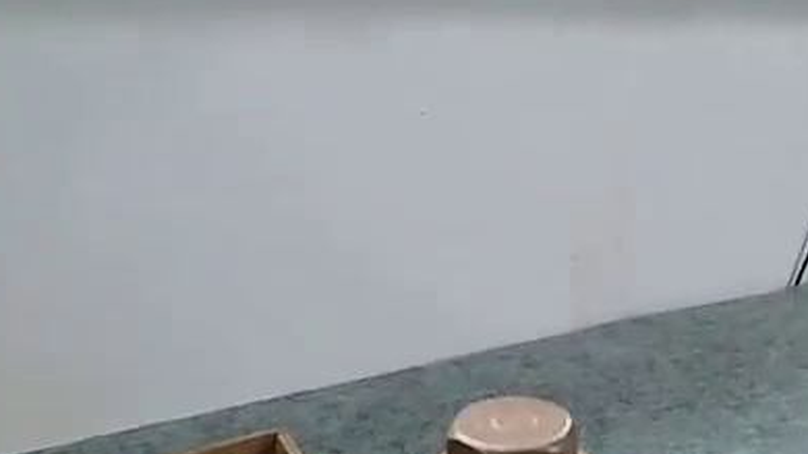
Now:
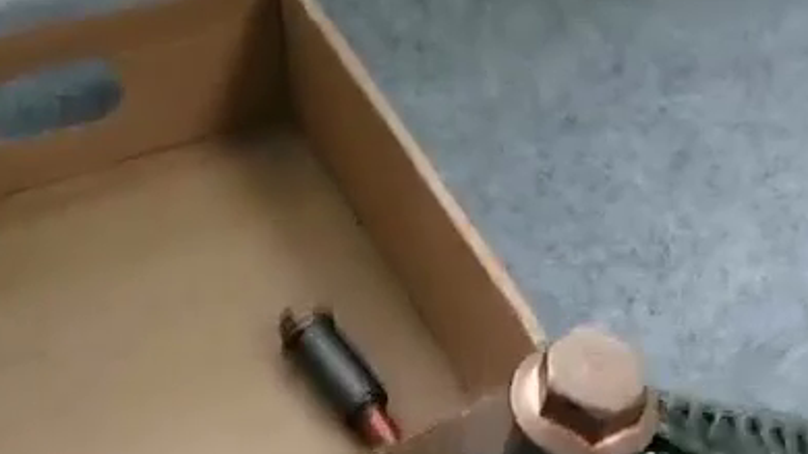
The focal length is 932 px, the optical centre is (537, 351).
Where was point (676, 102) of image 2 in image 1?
out of view
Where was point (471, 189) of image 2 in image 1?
out of view
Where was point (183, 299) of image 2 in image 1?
out of view
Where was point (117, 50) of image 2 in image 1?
out of view
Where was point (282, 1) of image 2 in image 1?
out of view
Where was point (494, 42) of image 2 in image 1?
out of view
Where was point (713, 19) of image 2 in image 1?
out of view
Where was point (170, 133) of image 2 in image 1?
out of view
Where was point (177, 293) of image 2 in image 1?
out of view
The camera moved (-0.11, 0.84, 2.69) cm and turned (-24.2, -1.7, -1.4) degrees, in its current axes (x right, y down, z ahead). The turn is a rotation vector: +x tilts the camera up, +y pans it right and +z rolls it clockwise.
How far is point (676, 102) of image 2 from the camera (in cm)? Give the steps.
Match in image 1: out of view, so can't triangulate
Depth by eye ≈ 43.9 cm
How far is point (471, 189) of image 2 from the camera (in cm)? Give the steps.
Match in image 1: out of view, so can't triangulate
Depth by eye ≈ 39.2 cm
